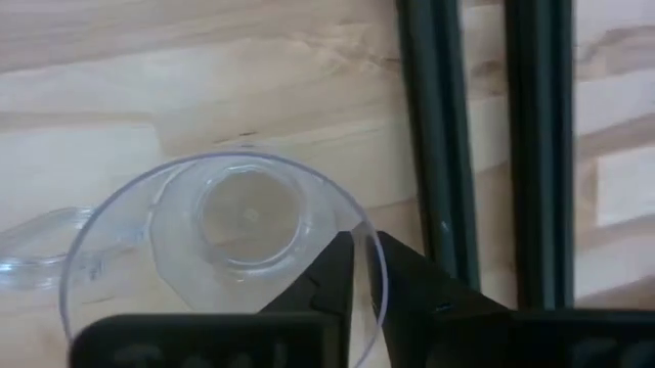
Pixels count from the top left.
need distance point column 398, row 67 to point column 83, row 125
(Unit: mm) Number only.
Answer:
141
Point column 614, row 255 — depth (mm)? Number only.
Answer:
206
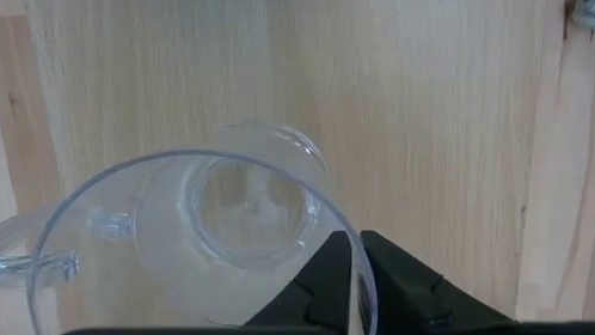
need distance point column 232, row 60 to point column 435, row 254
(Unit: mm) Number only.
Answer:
229
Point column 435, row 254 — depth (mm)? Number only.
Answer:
325
